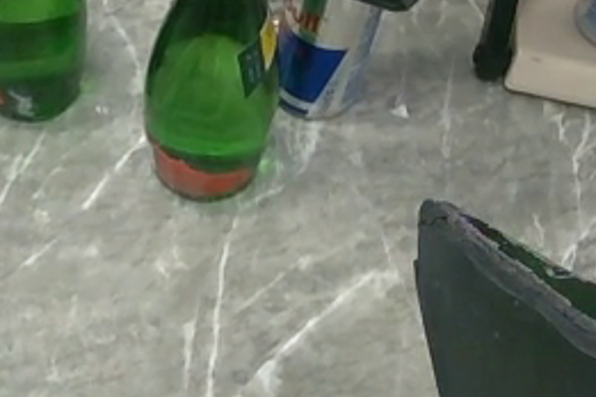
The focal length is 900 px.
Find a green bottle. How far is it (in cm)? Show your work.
Location: (213, 71)
Edge pixels: (158, 38), (275, 38)
Span in the image = 275 − 158 = 117 px
Actual span ≈ 5.3 cm
Distance = focal length × actual span ÷ span in the image = 900 × 5.3 ÷ 117 = 40.8 cm
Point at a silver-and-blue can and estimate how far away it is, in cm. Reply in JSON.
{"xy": [325, 37], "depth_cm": 47.0}
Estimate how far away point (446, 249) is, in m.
0.132
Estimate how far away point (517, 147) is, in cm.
52.4
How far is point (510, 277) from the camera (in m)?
0.107
